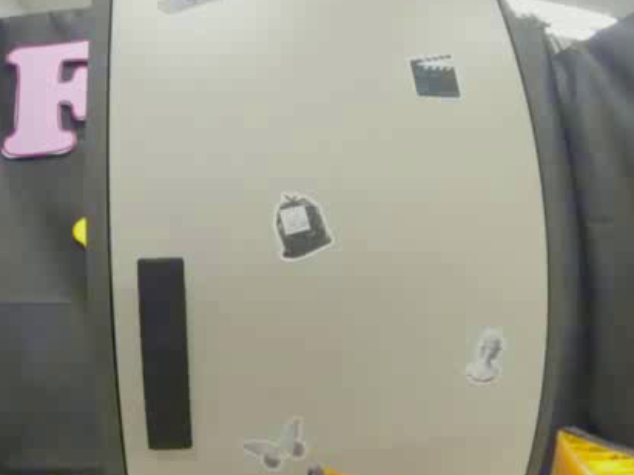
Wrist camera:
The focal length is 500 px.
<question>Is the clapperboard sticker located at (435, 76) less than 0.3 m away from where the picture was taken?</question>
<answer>nope</answer>
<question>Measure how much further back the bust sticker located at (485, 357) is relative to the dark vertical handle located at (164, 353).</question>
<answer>0.07 m</answer>
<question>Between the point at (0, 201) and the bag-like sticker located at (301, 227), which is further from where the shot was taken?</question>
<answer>the point at (0, 201)</answer>
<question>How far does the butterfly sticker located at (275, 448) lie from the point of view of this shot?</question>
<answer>0.36 m</answer>
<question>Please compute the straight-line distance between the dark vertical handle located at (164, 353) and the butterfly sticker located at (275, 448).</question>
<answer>0.13 m</answer>
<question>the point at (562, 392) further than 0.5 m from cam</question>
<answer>yep</answer>
